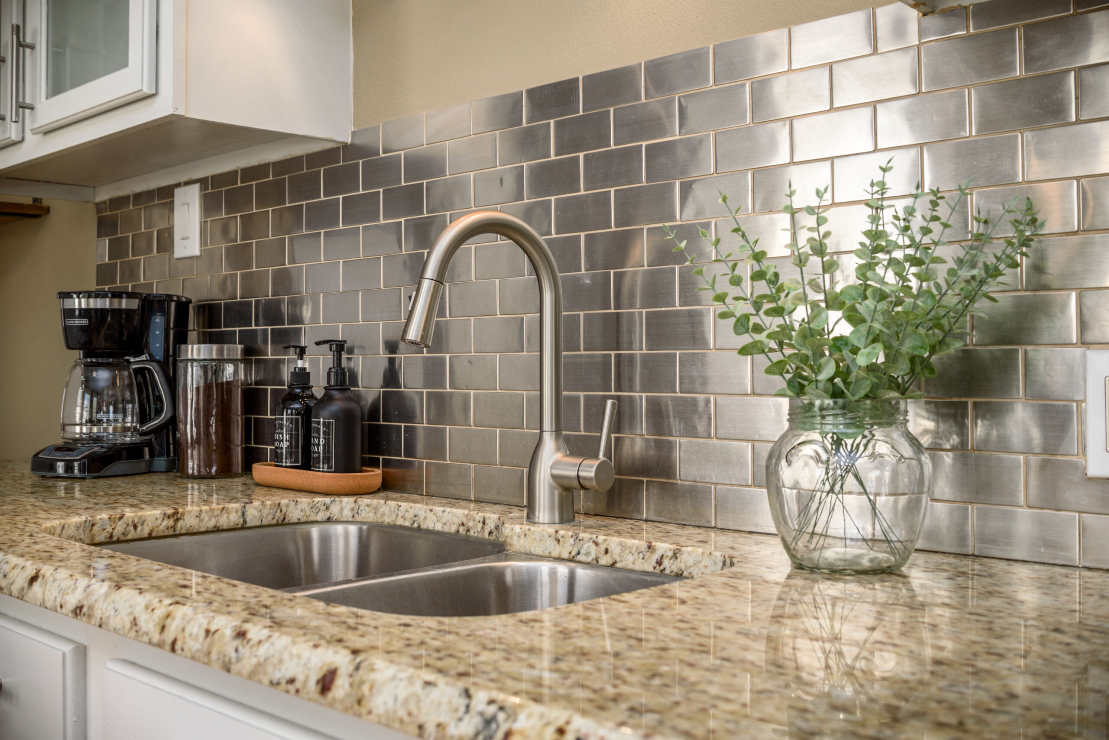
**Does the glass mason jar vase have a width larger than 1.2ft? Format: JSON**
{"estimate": false}

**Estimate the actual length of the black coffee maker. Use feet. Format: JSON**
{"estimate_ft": 1}

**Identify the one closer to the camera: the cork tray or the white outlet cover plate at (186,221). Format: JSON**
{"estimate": "cork tray"}

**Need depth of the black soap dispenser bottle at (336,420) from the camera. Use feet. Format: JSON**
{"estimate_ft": 6}

